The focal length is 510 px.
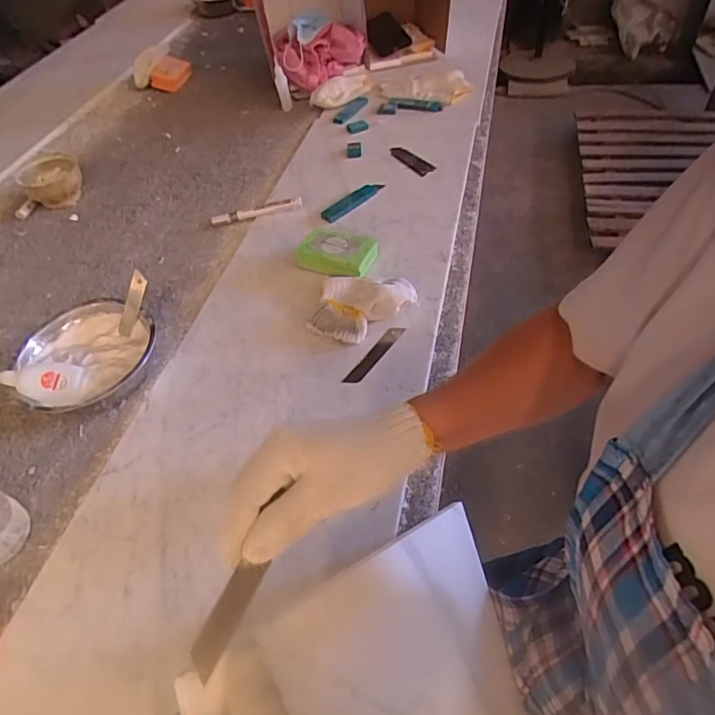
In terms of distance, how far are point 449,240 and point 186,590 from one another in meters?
0.529

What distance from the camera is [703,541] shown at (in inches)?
8.28

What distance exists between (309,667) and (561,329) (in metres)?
0.299

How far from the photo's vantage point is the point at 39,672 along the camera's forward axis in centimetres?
39.8

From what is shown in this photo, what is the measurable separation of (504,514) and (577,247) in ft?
3.726

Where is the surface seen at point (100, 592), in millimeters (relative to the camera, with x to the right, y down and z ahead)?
(-218, 199, 433)

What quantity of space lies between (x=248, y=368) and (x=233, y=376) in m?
0.019

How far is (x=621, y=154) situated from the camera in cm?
206.4

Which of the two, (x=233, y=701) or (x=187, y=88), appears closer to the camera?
(x=233, y=701)

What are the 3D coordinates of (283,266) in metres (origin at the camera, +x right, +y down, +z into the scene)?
(-0.102, -0.126, 0.704)

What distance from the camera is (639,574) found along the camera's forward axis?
23.3 cm

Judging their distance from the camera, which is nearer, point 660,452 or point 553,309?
point 660,452

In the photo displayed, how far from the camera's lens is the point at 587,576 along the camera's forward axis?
26.9 centimetres

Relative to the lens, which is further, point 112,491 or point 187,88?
point 187,88

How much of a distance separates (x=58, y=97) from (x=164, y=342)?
89.8cm

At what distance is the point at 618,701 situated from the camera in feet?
0.797

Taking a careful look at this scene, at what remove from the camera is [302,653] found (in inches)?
12.59

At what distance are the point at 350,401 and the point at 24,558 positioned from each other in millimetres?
338

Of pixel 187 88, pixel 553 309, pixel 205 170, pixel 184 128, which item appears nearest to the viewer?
pixel 553 309

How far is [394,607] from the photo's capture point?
15.34 inches

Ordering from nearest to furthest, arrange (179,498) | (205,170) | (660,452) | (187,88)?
1. (660,452)
2. (179,498)
3. (205,170)
4. (187,88)

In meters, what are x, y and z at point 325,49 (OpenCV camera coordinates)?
(-0.065, -0.624, 1.034)

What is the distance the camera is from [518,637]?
463mm
